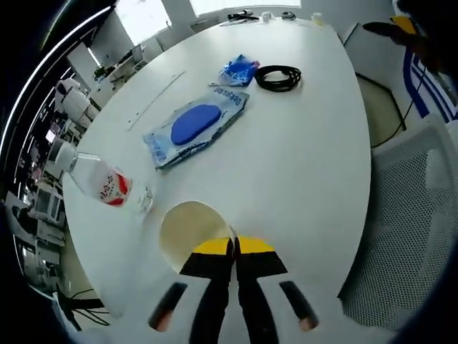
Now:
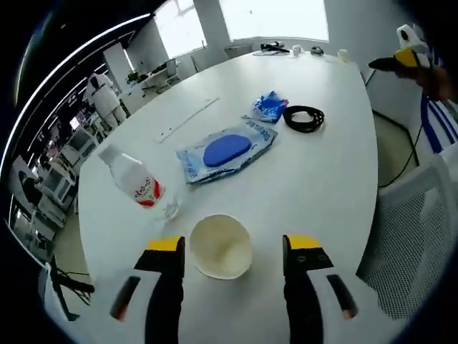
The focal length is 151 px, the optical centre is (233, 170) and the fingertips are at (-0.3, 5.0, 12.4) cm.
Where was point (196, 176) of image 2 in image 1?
[165, 159]
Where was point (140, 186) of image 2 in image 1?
[103, 186]
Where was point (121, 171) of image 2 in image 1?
[86, 173]
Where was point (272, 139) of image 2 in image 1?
[244, 102]
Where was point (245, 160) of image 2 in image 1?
[216, 131]
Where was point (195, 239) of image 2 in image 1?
[167, 233]
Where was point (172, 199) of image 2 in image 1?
[145, 189]
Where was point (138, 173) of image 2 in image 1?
[101, 171]
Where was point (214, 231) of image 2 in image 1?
[187, 220]
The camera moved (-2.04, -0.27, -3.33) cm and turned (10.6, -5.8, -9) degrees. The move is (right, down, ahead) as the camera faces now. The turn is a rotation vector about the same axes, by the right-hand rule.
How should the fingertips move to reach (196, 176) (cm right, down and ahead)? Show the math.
Match in image 1: (165, 159)
Lens distortion: too large to triangulate
Estimated depth: about 29.3 cm
Right of the camera: about -7.4 cm
Down from the camera: about 1.3 cm
Offset = (right, down, depth) - fingertips = (-7.4, 1.3, 29.3) - (-0.3, 5.0, 12.4) = (-7.1, -3.7, 16.9) cm
Between the fingers? no
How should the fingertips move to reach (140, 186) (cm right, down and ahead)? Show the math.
Match in image 1: (103, 186)
Lens distortion: too large to triangulate
Estimated depth: about 18.0 cm
Right of the camera: about -12.9 cm
Down from the camera: about 2.3 cm
Offset = (right, down, depth) - fingertips = (-12.9, 2.3, 18.0) - (-0.3, 5.0, 12.4) = (-12.6, -2.7, 5.6) cm
Between the fingers? no
